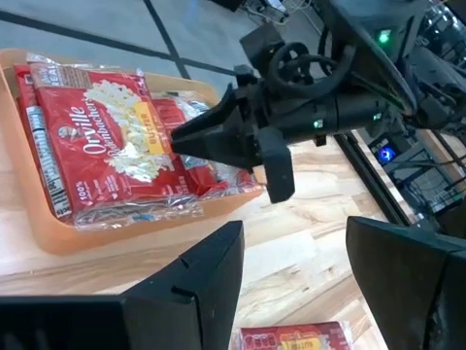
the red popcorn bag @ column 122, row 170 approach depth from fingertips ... 16.8 cm
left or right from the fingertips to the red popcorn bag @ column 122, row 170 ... left
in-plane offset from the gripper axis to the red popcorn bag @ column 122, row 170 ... left: 13.7 cm; down: 3.3 cm
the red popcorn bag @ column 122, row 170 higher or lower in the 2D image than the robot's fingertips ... higher
